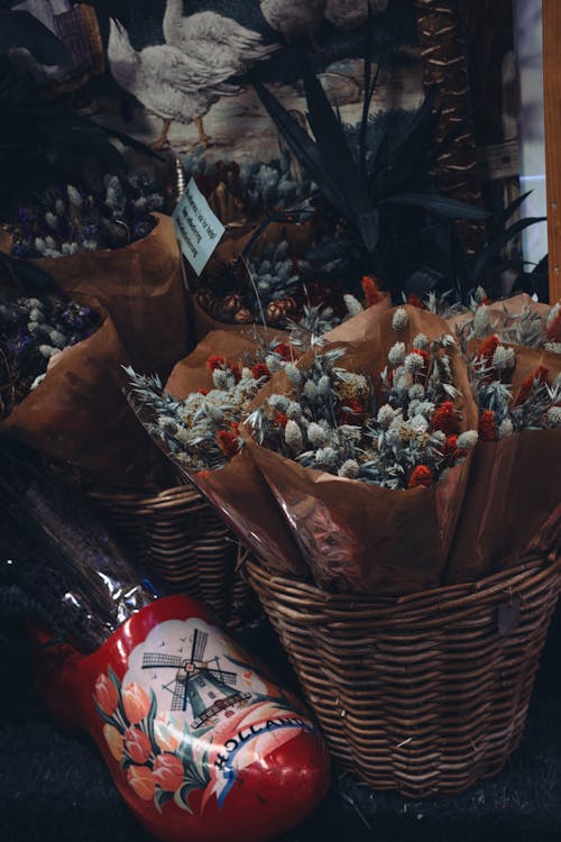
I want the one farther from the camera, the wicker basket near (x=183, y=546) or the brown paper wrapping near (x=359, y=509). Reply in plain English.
The wicker basket is the farther one.

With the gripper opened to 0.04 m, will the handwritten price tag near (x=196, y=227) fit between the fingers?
nope

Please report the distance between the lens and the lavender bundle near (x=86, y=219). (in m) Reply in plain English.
1.81 m from the camera.

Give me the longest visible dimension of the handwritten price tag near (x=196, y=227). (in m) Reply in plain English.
Best guess, 0.13 m.

